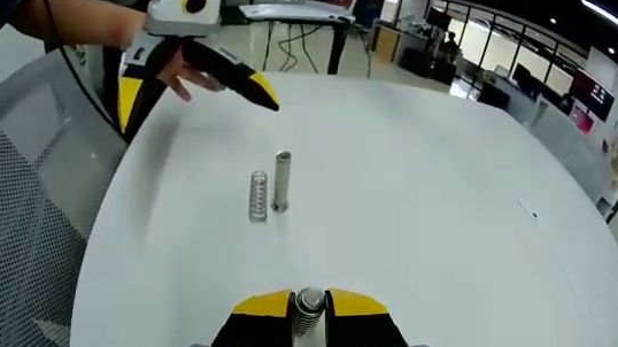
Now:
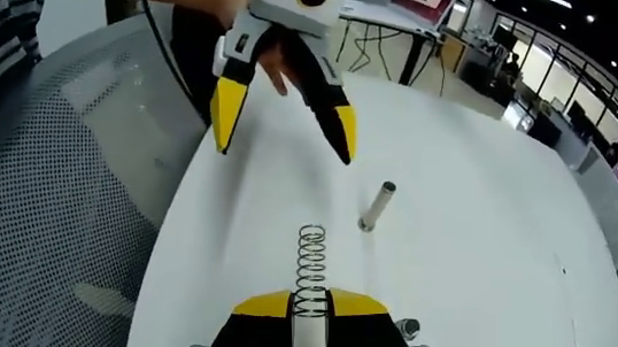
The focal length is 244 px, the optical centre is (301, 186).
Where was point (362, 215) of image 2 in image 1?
[279, 196]
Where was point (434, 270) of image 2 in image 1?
[370, 238]
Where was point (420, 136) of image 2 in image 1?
[344, 115]
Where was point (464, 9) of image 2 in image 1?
[396, 0]
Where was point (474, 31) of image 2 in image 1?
[408, 18]
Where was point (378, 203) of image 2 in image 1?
[285, 177]
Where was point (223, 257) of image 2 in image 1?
[142, 258]
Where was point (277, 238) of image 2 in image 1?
[191, 232]
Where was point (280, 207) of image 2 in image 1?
[195, 203]
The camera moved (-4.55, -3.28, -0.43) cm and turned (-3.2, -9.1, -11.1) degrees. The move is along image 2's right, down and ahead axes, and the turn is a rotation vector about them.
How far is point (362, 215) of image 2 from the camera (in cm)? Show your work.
Same point in image 1: (279, 196)
Lens distortion: small
With the camera's turn undone = (279, 196) rotated by (3.2, 9.1, 11.1) degrees = (317, 182)
Disparity in x = 317 − 362 = -45 px
Pixels from centre = 317 − 301 = 16 px
Depth = (focal length × move right − pixels from centre × move ahead) ÷ disparity = (244 × (-4.55) − 16 × (-0.43)) ÷ (-45) = (-1110.2 − (-6.88)) ÷ (-45) = -1103.32 ÷ (-45) = 24.5 cm
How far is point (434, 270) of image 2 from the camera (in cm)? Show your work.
Same point in image 1: (370, 238)
Lens distortion: too large to triangulate
Depth ≈ 20.4 cm
